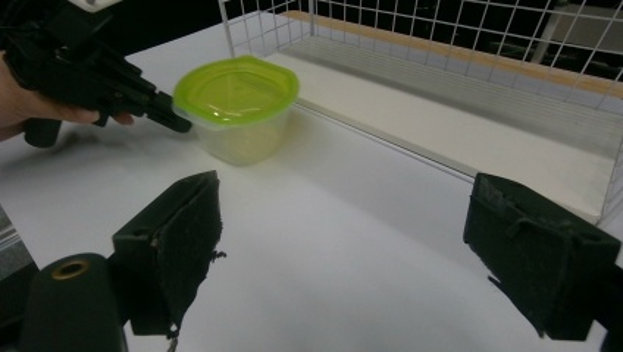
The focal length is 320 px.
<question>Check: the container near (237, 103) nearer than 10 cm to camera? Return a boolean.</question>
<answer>False</answer>
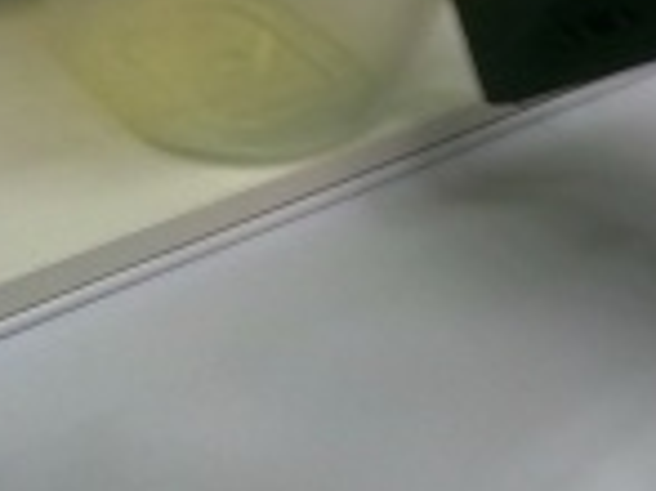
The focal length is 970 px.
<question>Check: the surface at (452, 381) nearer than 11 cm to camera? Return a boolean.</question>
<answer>False</answer>
